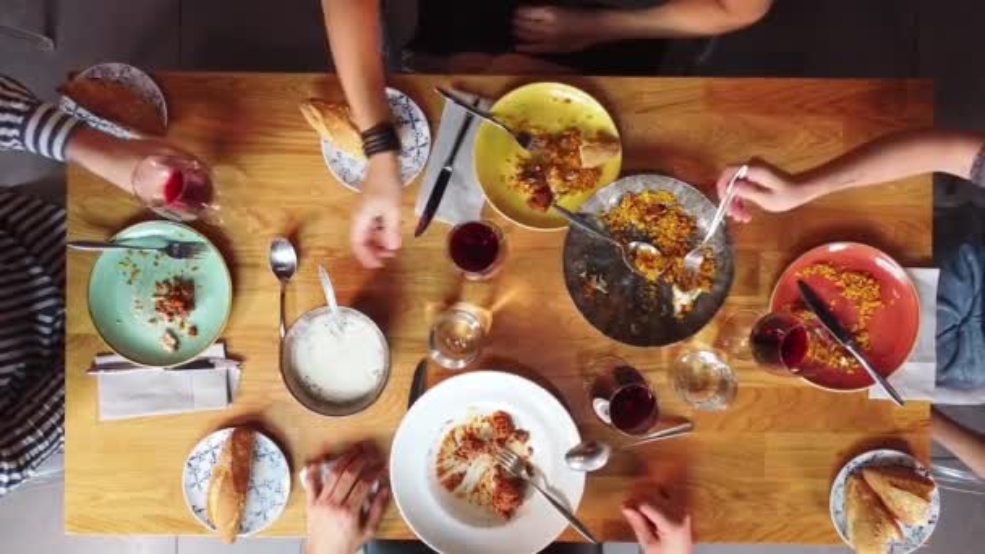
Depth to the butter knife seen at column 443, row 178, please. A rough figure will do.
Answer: The depth of the butter knife seen at column 443, row 178 is 1.6 m.
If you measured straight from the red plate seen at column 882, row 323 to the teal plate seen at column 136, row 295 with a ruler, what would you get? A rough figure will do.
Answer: The straight-line distance between the red plate seen at column 882, row 323 and the teal plate seen at column 136, row 295 is 1.1 m.
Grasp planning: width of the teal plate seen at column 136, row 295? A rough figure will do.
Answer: The width across the teal plate seen at column 136, row 295 works out to 0.2 m.
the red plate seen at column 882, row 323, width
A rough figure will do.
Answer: The span of the red plate seen at column 882, row 323 from edge to edge is 0.2 m.
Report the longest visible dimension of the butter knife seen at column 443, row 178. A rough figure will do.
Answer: Based on the photo, the length of the butter knife seen at column 443, row 178 is estimated at 0.2 m.
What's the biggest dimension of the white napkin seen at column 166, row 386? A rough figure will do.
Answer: End to end, the white napkin seen at column 166, row 386 spans about 0.2 m.
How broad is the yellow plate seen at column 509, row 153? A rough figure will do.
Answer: The true width of the yellow plate seen at column 509, row 153 is 0.2 m.
